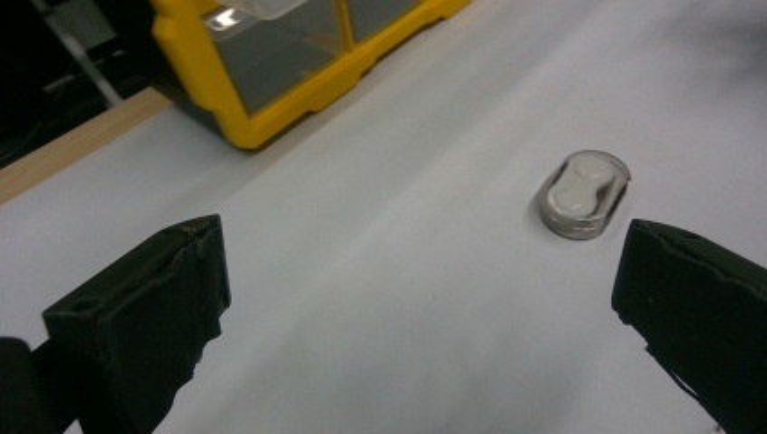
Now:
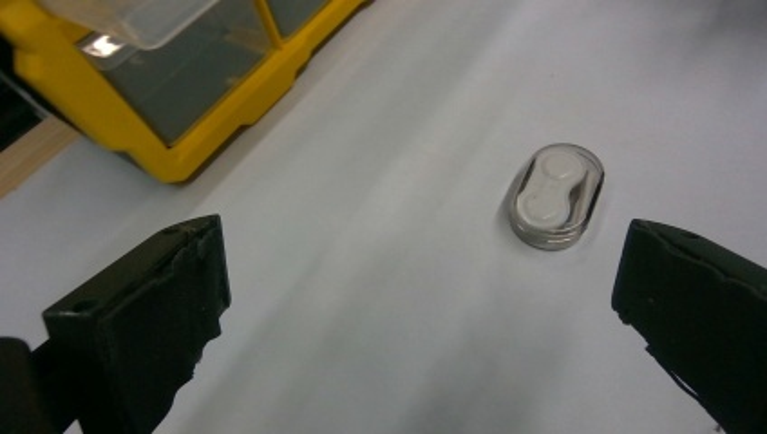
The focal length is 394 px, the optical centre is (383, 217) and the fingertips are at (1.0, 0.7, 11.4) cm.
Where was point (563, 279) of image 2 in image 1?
[584, 265]
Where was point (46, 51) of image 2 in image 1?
[180, 17]
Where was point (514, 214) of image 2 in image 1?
[545, 203]
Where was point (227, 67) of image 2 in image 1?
[301, 62]
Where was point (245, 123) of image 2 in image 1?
[311, 110]
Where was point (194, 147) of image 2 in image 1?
[268, 121]
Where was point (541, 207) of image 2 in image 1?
[570, 199]
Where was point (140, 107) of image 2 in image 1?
[234, 78]
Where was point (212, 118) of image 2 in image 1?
[286, 100]
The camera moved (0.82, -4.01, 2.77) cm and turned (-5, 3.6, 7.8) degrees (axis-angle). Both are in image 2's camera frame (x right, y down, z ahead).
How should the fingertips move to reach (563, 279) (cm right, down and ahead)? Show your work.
Same point in image 1: (584, 265)
Lens distortion: small
Corrected for the turn = (584, 265) rotated by (5, -3.6, -7.8) degrees = (555, 204)
Disparity in y = 204 - 279 = -75 px
Pixels from centre = 204 - 217 = -13 px
Depth = (focal length · move down - pixels from centre · move ahead) / disparity = (394 · (-4.01) - (-13) · 2.77) / (-75) = (-1579.94 - (-36.01)) / (-75) = -1543.93 / (-75) = 20.6 cm
Right of the camera = (x - centre x) · depth / focal length = (563 - 383) · 20.6 / 394 = 9.4 cm
Down from the camera = (y - centre y) · depth / focal length = (279 - 217) · 20.6 / 394 = 3.2 cm
Offset = (right, down, depth) - fingertips = (9.4, 3.2, 20.6) - (1.0, 0.7, 11.4) = (8.4, 2.5, 9.2) cm
Is that point where the fingertips would close? no
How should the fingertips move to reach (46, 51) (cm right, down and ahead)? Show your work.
Same point in image 1: (180, 17)
Lens distortion: small
Corrected for the turn = (180, 17) rotated by (5, -3.6, -7.8) degrees = (106, -3)
Disparity in x = 106 - 46 = 60 px
Pixels from centre = 106 - 383 = -277 px
Depth = (focal length · move right - pixels from centre · move ahead) / disparity = (394 · 0.82 - (-277) · 2.77) / 60 = (323.08 - (-767.29)) / 60 = 1090.37 / 60 = 18.2 cm
Right of the camera ≈ -15.8 cm
Down from the camera ≈ -7.7 cm
Offset = (right, down, depth) - fingertips = (-15.8, -7.7, 18.2) - (1.0, 0.7, 11.4) = (-16.8, -8.4, 6.8) cm
Is that point where the fingertips would close? no
